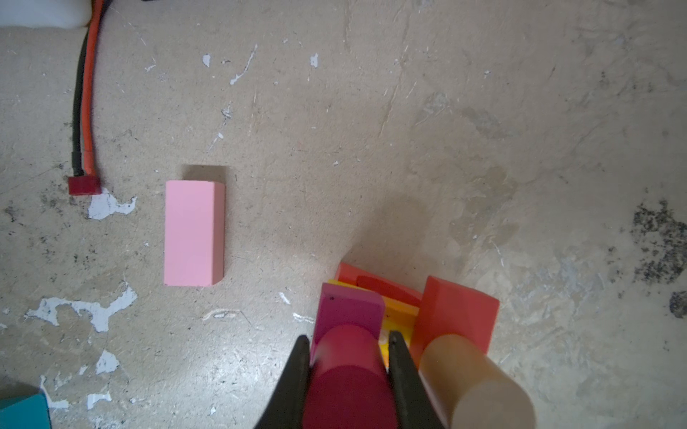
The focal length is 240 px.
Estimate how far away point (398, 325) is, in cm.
12.1
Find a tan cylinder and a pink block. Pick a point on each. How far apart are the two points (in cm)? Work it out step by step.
Tan cylinder: pixel (480, 399), depth ≈ 7.7 cm
Pink block: pixel (194, 198), depth ≈ 14.6 cm
Difference across the image ≈ 14.9 cm
Depth difference = 14.6 − 7.7 = 6.9 cm
Straight-line distance = √(difference across the image² + depth difference²) = √(14.9² + 6.9²) = 16.4 cm
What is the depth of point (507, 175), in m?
0.17
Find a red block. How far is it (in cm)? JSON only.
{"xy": [459, 310], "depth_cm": 10.8}
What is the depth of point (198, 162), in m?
0.16
